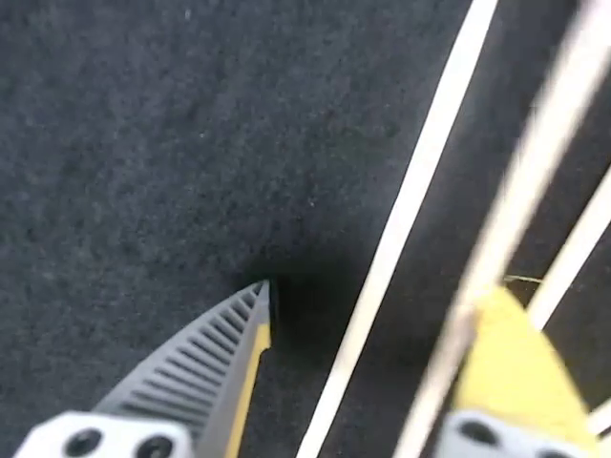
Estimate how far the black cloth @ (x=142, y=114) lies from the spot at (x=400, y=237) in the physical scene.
0.08 metres

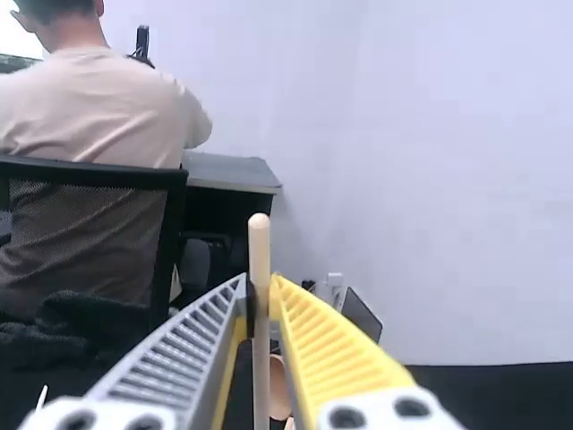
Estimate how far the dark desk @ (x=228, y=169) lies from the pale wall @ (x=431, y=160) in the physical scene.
0.67 metres

